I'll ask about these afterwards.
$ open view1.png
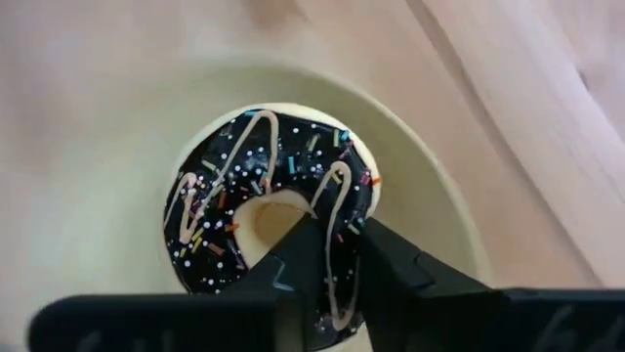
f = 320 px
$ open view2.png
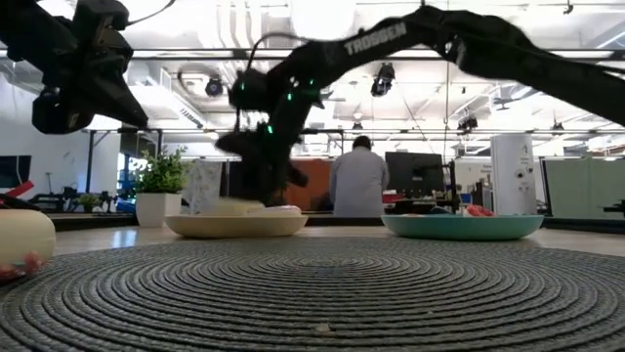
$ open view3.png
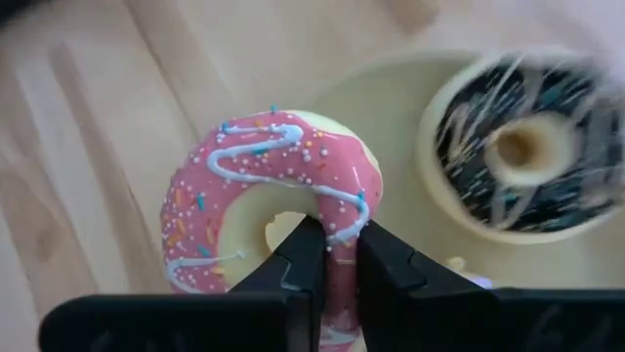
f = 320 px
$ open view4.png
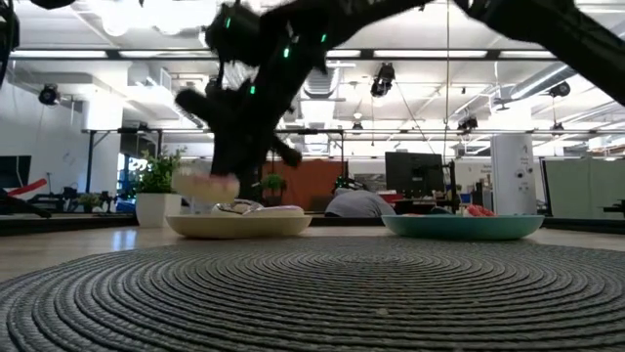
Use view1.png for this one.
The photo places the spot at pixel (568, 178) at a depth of 13.3cm.
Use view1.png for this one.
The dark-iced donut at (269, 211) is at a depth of 10.5cm.
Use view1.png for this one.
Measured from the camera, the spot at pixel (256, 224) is 10.4cm away.
